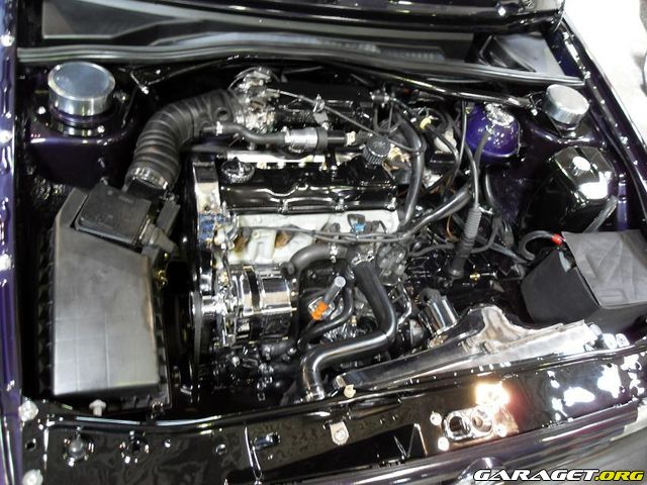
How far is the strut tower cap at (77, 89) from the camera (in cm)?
95.2
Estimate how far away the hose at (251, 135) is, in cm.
101.3
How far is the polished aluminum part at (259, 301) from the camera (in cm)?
102.0
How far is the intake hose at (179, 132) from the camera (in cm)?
99.0
